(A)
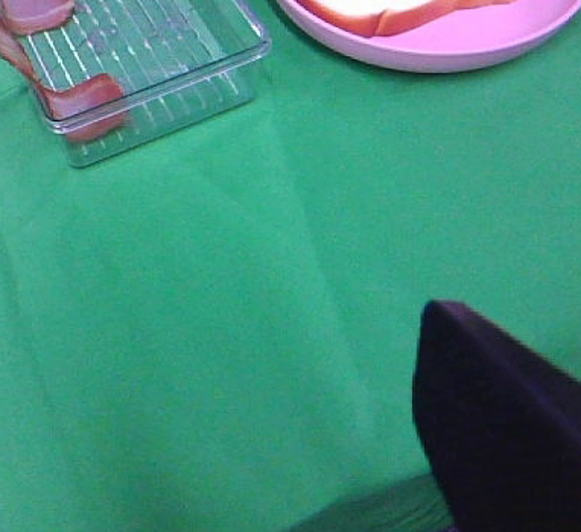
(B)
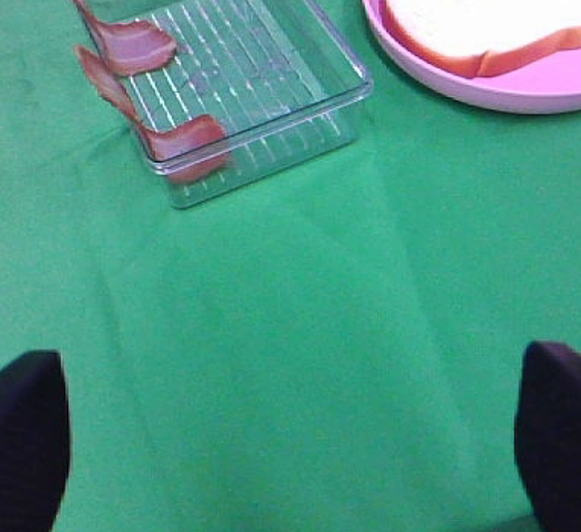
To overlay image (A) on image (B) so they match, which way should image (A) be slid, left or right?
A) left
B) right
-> B
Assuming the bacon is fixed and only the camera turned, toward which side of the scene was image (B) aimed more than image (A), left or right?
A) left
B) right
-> A
